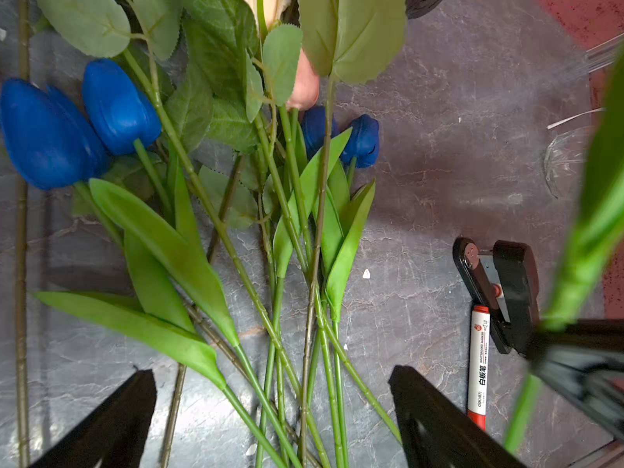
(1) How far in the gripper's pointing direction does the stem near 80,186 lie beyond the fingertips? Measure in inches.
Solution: Approximately 2.4 in
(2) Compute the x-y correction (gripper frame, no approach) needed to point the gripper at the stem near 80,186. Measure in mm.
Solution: 94 mm to the left, 49 mm up
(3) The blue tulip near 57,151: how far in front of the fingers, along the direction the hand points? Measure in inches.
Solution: Approximately 2.1 in
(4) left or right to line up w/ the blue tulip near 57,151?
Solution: Left
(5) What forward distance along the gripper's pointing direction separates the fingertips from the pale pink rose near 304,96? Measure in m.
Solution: Approximately 0.156 m
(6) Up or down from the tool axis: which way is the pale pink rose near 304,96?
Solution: Up
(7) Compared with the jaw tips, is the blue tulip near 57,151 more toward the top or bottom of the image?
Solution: Top
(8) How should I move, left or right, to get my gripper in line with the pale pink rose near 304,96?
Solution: Right
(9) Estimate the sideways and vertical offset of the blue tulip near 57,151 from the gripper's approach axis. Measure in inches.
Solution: 3.7 in to the left, 2.6 in up
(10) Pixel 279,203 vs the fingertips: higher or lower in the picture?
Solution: Higher
